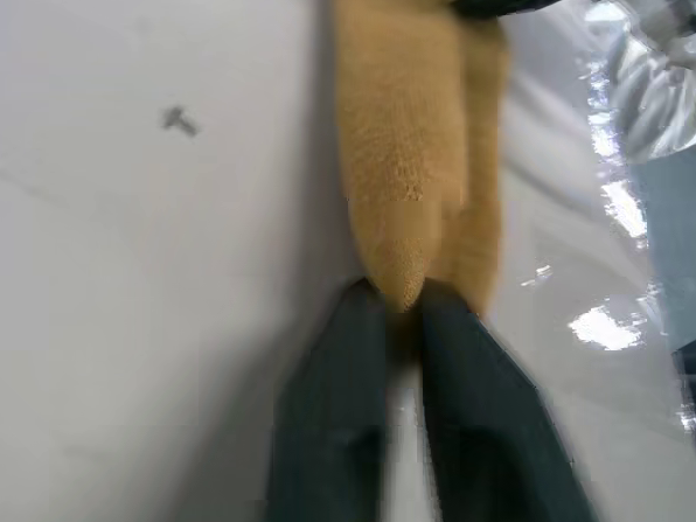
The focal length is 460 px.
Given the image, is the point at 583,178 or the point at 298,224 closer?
the point at 298,224

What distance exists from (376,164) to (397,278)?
0.090 ft

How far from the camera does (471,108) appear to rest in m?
0.139

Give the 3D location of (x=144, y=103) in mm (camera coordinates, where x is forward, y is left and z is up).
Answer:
(92, 41, 32)

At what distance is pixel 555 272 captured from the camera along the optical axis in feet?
0.459

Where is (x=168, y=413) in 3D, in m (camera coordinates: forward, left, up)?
(0.070, 0.027, -0.023)

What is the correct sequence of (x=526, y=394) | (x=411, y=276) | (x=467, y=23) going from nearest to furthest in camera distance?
(x=526, y=394), (x=411, y=276), (x=467, y=23)

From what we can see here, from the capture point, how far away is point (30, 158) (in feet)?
0.252

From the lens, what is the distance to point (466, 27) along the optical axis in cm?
15.9

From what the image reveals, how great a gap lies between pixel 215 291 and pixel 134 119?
38mm

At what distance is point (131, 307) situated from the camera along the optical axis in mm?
74

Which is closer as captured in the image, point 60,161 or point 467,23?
point 60,161

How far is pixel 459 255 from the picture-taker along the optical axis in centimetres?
10.6

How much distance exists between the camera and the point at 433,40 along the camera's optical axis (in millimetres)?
135

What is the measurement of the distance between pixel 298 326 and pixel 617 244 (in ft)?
0.456

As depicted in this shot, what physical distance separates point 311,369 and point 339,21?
0.105 m

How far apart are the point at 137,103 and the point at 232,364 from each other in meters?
0.056

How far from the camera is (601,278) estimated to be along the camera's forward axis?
0.154 meters

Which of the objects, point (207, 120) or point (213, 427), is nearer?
point (213, 427)

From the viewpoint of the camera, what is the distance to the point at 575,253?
152 mm

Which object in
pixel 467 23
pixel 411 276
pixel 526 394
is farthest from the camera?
pixel 467 23

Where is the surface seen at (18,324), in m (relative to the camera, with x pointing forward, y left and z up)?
(0.066, 0.048, -0.009)
